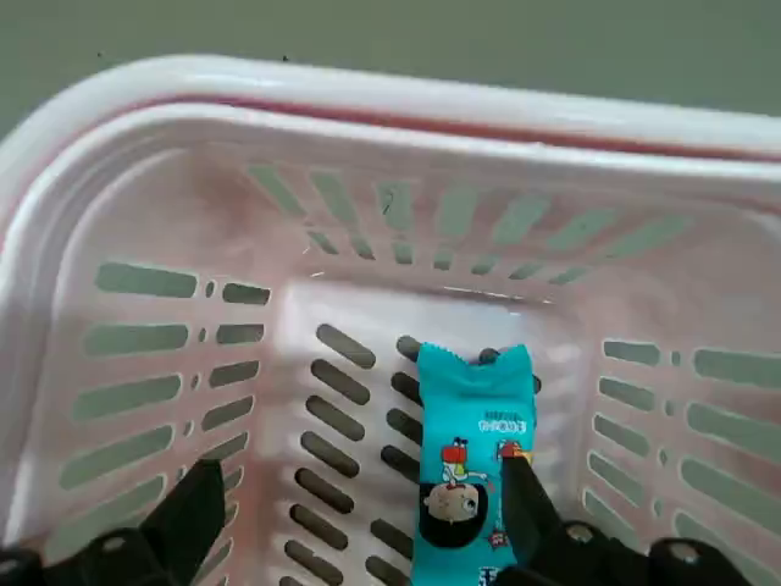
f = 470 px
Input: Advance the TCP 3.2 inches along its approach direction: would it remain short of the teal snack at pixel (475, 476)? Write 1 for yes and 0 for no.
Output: 0
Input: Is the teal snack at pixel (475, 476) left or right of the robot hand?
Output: right
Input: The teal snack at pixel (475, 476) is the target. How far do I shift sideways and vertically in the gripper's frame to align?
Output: 1.7 inches to the right, 1.0 inches down
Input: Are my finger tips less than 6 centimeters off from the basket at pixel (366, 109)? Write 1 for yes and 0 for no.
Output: 0
